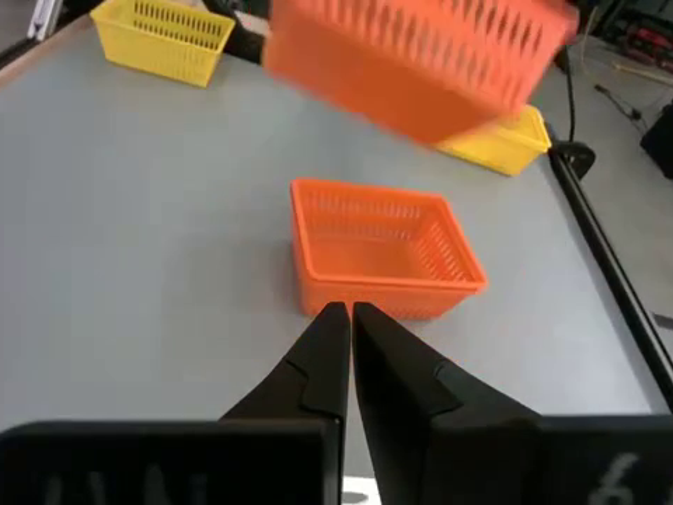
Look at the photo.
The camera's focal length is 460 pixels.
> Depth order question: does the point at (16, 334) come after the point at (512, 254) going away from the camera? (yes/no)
No.
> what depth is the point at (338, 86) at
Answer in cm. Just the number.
23.8
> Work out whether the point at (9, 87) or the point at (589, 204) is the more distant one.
point at (589, 204)
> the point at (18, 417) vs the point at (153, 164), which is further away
point at (153, 164)
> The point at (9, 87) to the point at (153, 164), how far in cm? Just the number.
19.0
